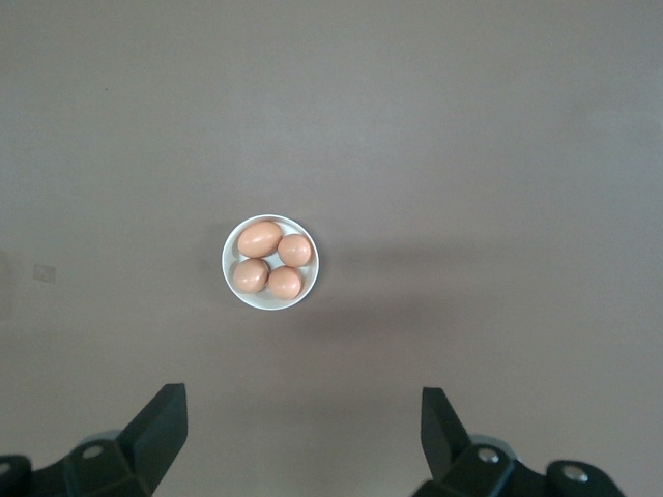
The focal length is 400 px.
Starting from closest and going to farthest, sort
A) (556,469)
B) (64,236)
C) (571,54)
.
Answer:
(556,469) → (571,54) → (64,236)

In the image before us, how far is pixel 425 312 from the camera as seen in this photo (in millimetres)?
549

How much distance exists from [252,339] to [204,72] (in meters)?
0.35

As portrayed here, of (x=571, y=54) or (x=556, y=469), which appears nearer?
(x=556, y=469)

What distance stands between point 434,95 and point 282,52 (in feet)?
0.66

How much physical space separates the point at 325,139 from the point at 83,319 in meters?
0.42

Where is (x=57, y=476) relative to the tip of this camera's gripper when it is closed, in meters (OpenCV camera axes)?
(-0.059, -0.002, -0.063)

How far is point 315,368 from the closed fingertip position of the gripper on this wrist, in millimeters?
412

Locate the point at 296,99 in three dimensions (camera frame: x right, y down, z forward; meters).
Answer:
(-0.047, -0.191, 0.508)

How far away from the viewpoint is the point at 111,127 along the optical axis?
0.51 meters

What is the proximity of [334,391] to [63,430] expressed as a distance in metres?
0.40

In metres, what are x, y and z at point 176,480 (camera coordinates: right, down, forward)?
(-0.233, 0.341, 0.587)

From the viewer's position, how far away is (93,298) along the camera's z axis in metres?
0.55

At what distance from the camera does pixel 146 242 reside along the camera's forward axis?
21.12 inches

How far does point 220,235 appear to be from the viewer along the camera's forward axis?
0.53 metres

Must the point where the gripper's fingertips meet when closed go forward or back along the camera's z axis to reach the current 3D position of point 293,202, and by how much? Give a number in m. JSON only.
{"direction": "forward", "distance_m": 0.364}

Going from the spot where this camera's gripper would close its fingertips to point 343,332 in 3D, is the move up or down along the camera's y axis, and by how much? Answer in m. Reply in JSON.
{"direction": "down", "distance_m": 0.054}

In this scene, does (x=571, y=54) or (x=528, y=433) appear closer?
(x=571, y=54)

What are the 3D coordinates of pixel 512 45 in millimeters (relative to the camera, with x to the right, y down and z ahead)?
(223, -257, 497)

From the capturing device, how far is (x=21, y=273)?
0.54 m

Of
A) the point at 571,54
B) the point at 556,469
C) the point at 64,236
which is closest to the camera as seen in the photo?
the point at 556,469

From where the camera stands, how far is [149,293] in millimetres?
547

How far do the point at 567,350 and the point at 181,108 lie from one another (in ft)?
2.01

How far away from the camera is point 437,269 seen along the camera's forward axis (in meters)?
0.54

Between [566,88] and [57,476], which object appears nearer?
[57,476]

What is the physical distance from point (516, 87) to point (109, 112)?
52.2 cm

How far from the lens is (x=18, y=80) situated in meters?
0.51
